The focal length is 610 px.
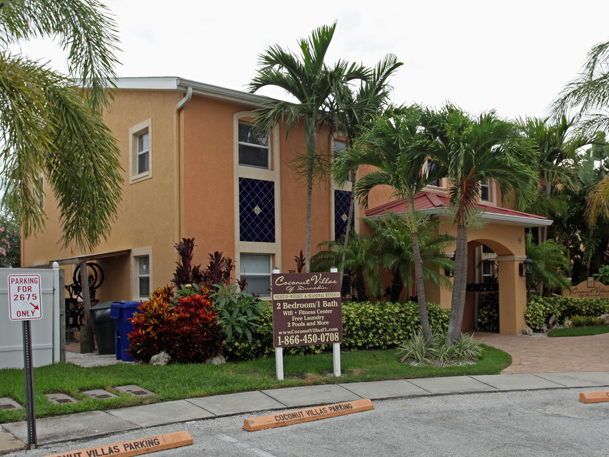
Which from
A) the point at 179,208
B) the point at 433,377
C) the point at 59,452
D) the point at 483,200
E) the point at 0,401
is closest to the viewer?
the point at 59,452

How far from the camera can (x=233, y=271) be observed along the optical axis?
14379mm

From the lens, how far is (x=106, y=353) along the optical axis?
13.4m

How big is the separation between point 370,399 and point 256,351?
3520 mm

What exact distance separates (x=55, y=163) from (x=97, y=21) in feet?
7.44

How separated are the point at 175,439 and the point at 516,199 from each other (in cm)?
851

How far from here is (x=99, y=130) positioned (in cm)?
959

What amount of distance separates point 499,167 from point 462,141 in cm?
98

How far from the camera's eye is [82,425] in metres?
7.02

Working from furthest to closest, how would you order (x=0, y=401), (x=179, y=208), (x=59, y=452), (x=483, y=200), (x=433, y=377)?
(x=483, y=200), (x=179, y=208), (x=433, y=377), (x=0, y=401), (x=59, y=452)

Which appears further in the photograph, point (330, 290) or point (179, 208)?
point (179, 208)

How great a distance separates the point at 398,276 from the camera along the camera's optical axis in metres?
15.6

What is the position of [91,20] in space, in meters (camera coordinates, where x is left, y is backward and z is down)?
(3.24, -9.36, -3.17)

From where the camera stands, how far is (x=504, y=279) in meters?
17.5

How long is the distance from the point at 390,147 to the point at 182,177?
5.08m

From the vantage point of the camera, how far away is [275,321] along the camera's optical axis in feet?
32.3

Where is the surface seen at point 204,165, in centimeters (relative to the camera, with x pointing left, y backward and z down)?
(230, -1415, -145)

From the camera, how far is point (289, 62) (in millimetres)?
13514

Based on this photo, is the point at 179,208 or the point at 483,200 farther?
the point at 483,200

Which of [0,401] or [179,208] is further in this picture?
[179,208]

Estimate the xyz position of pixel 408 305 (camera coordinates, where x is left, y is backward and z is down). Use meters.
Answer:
(-2.31, -13.52, 1.71)

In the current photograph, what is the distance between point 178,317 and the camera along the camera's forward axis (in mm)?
10749

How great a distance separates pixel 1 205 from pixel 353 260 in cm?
834
